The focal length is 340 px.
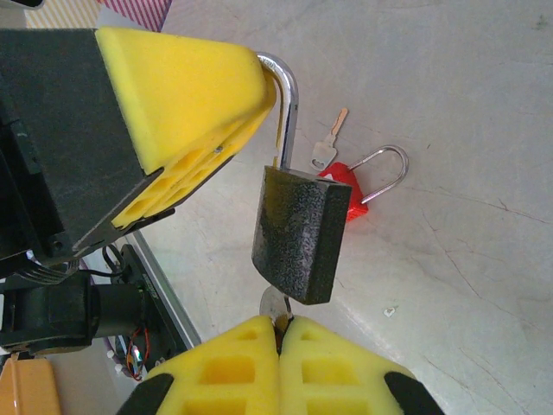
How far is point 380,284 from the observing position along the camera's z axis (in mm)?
229

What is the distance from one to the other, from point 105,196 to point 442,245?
19.1cm

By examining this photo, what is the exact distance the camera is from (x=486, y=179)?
7.64 inches

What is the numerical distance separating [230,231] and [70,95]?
270 mm

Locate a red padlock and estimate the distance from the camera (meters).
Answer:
[359,197], 0.240 meters

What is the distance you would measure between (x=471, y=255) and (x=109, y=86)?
0.199 meters

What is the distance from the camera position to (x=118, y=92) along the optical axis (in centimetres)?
7.6

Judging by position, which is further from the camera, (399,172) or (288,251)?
(399,172)

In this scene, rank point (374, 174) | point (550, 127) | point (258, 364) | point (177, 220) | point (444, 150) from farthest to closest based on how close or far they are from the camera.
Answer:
1. point (177, 220)
2. point (374, 174)
3. point (444, 150)
4. point (550, 127)
5. point (258, 364)

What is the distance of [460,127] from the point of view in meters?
0.207

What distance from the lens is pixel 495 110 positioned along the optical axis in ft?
0.641

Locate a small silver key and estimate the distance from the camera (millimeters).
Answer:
(327, 149), 274 millimeters

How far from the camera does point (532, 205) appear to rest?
177mm

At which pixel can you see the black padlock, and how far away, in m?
[298,226], 0.084 m

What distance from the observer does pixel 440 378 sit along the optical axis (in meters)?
0.197

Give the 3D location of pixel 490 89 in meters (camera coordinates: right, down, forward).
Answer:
(0.129, -0.070, 0.199)

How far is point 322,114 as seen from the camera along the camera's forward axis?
0.283 metres

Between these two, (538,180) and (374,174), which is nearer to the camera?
(538,180)

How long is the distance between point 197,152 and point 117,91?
2.2 cm

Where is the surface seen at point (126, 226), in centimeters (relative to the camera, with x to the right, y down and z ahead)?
(-4.4, 0.5, 10.3)
